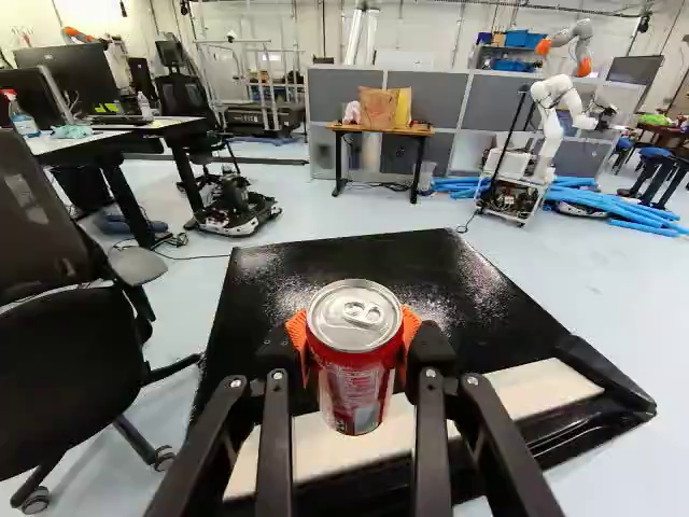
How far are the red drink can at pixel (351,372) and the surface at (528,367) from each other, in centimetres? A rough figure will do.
27
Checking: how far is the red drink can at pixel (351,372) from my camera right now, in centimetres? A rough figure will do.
14
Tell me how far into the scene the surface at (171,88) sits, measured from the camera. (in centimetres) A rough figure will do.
203
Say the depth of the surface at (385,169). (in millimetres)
3191
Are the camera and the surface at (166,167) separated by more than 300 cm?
yes
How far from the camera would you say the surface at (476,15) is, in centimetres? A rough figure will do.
544
